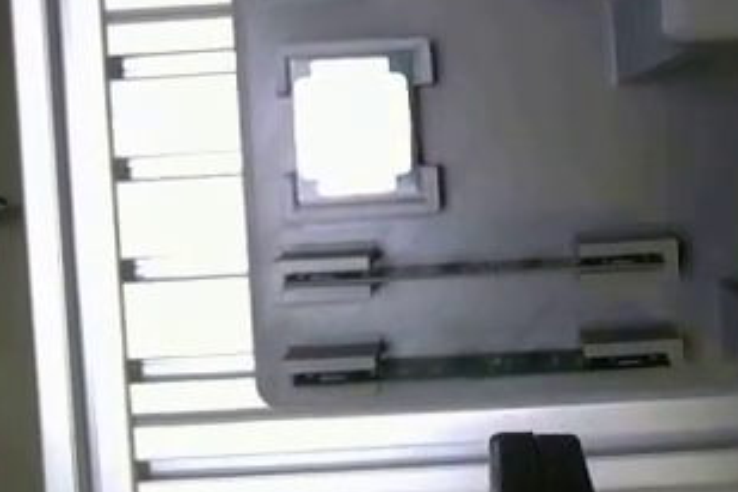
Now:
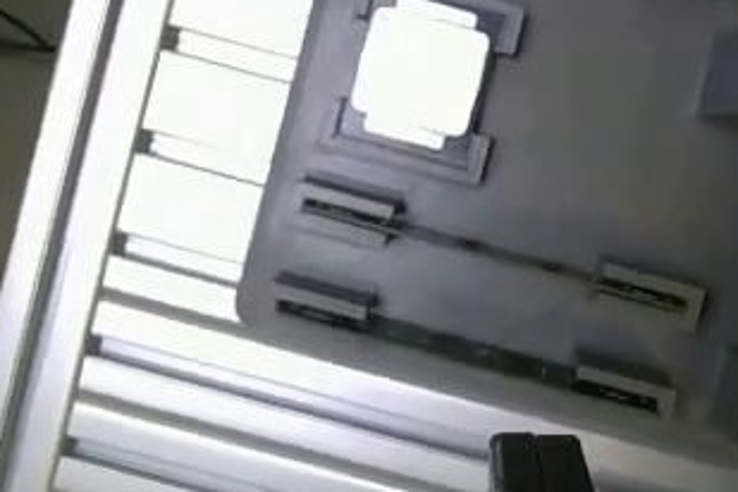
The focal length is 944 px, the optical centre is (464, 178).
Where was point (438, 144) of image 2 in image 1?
[391, 186]
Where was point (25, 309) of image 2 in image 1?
[69, 458]
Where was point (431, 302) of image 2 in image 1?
[434, 331]
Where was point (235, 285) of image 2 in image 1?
[251, 374]
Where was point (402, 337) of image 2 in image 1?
[416, 373]
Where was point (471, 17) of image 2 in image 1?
[383, 62]
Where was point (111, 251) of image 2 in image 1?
[130, 380]
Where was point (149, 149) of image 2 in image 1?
[134, 275]
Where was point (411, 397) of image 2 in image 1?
[446, 424]
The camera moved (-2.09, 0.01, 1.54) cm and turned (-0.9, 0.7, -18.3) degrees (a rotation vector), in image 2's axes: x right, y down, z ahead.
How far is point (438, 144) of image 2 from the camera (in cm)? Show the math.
Same point in image 1: (391, 186)
Lens distortion: small
With the camera's turn undone = (391, 186) rotated by (0.9, -0.7, 18.3) degrees = (383, 146)
Shift in x = 383 - 438 = -55 px
Pixels from centre = 383 - 464 = -81 px
Depth = (focal length × move right - pixels from centre × move ahead) / shift = (944 × (-2.09) - (-81) × 1.54) / (-55) = (-1972.96 - (-124.74)) / (-55) = -1848.22 / (-55) = 33.6 cm
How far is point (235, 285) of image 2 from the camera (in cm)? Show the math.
Same point in image 1: (251, 374)
Lens distortion: small
With the camera's turn undone = (251, 374) rotated by (0.9, -0.7, 18.3) degrees = (191, 281)
Shift in x = 191 - 235 = -44 px
Pixels from centre = 191 - 464 = -273 px
Depth = (focal length × move right - pixels from centre × move ahead) / shift = (944 × (-2.09) - (-273) × 1.54) / (-44) = (-1972.96 - (-420.42)) / (-44) = -1552.54 / (-44) = 35.3 cm
